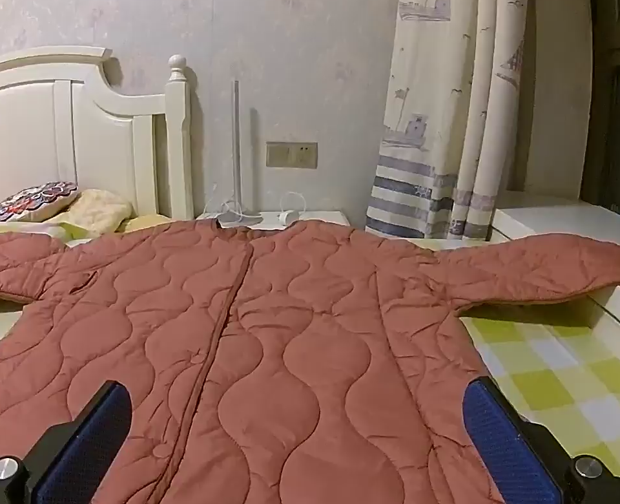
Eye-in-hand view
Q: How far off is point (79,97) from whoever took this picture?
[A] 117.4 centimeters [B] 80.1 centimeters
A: A
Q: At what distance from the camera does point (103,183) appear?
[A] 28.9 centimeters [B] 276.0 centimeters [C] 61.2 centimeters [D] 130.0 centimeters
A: D
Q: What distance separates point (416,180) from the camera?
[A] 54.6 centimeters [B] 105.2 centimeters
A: B
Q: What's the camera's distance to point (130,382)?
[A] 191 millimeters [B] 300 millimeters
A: B
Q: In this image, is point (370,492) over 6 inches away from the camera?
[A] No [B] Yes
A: B
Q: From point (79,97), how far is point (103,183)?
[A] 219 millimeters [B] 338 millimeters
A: B
